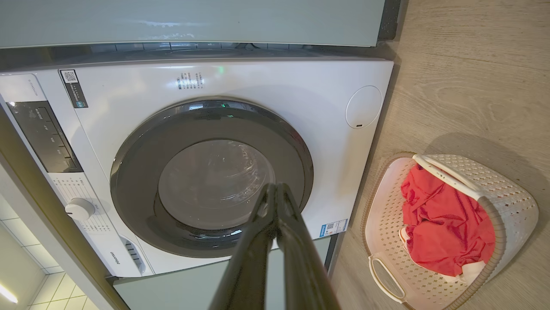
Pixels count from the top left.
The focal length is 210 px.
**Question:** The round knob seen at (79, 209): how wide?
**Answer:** around 0.054 m

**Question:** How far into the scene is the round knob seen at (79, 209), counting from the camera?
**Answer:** around 0.461 m

